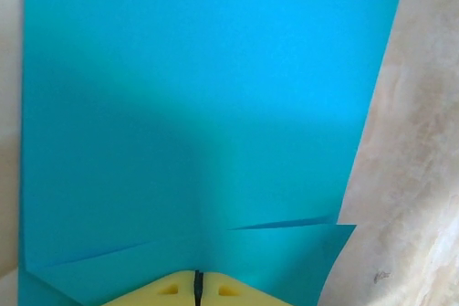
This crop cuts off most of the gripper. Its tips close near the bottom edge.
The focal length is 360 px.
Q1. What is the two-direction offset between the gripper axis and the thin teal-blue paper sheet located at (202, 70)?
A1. 0.1 cm to the right, 5.5 cm up

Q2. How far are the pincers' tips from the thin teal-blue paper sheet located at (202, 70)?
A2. 5.6 cm

